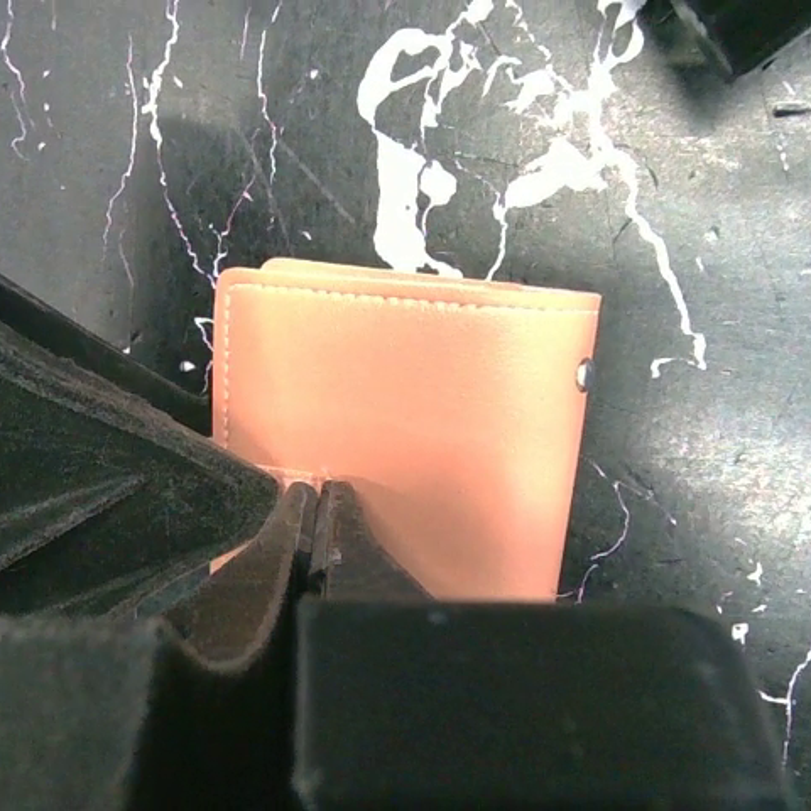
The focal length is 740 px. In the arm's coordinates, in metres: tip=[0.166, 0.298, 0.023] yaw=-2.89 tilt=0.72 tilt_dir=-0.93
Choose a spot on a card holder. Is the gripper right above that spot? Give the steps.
Card holder: pixel (399, 379)
Where the gripper would land: (354, 468)
Offset right in the picture ~ 0.015 m
Offset up in the picture ~ 0.024 m
Picture right, in the arm's axes = (cos(yaw), sin(yaw)) = (cos(-2.89), sin(-2.89)) = (-0.969, -0.249)
Picture up, in the arm's axes = (-sin(yaw), cos(yaw)) = (0.249, -0.969)
Move = offset right * picture right + offset up * picture up = 0.015 * (-0.969, -0.249) + 0.024 * (0.249, -0.969) = (-0.009, -0.027) m
New position = tip + move = (0.166, 0.298) + (-0.009, -0.027) = (0.157, 0.271) m
Length of the move = sqrt((-0.009)**2 + (-0.027)**2) = 0.028 m
Lined up (within 0.02 m)? 0.028 >= 0.02, so no
